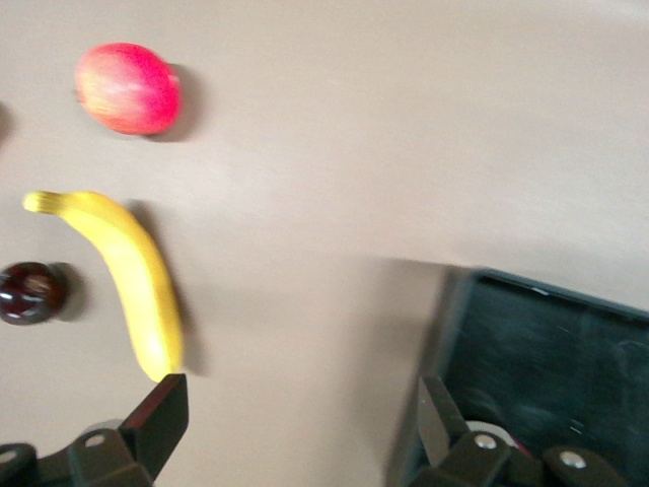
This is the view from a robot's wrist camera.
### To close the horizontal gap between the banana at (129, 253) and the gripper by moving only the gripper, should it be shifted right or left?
Left

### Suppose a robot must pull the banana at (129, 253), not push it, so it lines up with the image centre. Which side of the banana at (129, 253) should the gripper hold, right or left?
Right

